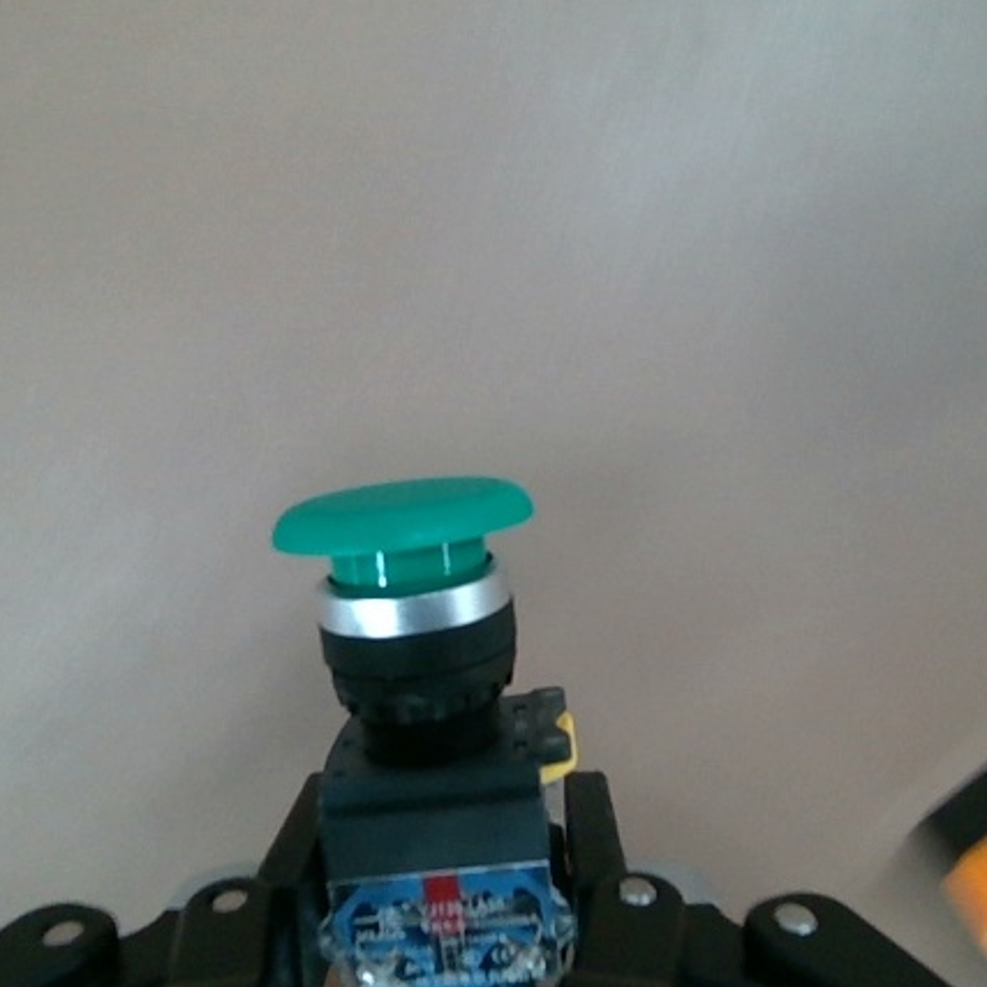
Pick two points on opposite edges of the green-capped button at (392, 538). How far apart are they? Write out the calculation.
Physical size ~ 3.9 cm
Endpoints: (289, 554), (522, 520)
Size in pixels = sqrt((522 - 289)**2 + (554 - 520)**2) = 235 px
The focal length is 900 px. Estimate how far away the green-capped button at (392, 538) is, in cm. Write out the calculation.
Distance = focal length * physical size / size in pixels = 900 * 3.9 / 235 = 14.9 cm
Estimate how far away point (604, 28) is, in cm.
31.2
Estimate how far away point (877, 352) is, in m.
0.329
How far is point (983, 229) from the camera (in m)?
0.319
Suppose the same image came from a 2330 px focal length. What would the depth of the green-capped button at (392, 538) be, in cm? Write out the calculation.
Distance = focal length * physical size / size in pixels = 2330 * 3.9 / 235 = 38.7 cm
